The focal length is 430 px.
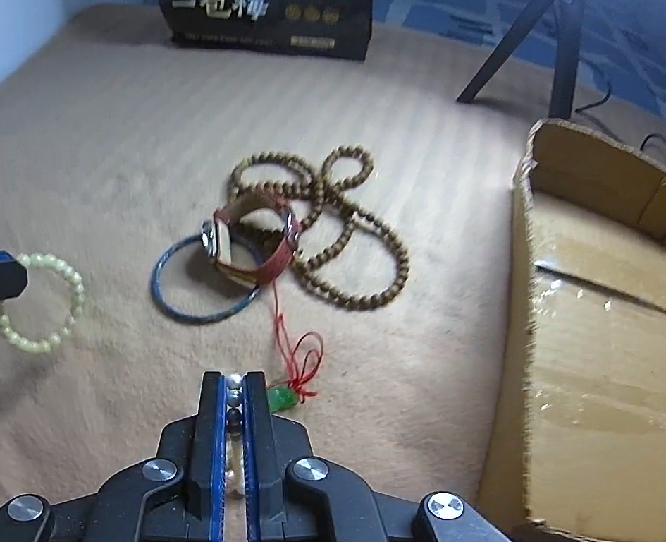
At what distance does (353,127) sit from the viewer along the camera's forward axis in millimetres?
354

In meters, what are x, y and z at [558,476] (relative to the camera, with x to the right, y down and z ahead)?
(0.127, 0.105, 0.191)

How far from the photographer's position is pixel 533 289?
18.6cm

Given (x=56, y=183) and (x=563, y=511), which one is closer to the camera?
(x=563, y=511)

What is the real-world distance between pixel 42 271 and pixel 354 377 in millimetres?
223

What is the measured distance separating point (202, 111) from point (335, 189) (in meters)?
0.166

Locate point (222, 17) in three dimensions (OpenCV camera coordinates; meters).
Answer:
(-0.106, -0.276, 0.404)

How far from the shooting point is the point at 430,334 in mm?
244

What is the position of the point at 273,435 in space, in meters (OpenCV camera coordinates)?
(-0.012, 0.037, 0.092)

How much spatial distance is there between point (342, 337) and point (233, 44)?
36.8 cm

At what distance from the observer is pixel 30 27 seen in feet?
1.441

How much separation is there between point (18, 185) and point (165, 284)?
0.196 m

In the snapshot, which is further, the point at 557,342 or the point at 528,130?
the point at 528,130

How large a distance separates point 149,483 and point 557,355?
0.774ft

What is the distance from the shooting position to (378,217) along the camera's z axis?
0.294 m

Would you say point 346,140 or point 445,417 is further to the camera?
point 346,140

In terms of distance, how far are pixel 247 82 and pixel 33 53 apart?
0.373 m

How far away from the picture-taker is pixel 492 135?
1.189 feet

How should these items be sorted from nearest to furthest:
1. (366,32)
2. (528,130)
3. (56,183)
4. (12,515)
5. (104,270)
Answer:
1. (12,515)
2. (104,270)
3. (56,183)
4. (528,130)
5. (366,32)

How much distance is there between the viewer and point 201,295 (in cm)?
25.1

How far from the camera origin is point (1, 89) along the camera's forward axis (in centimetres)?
40.9

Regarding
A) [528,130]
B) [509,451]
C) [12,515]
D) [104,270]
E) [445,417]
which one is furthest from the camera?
[528,130]

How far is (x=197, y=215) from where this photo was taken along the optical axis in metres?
0.289
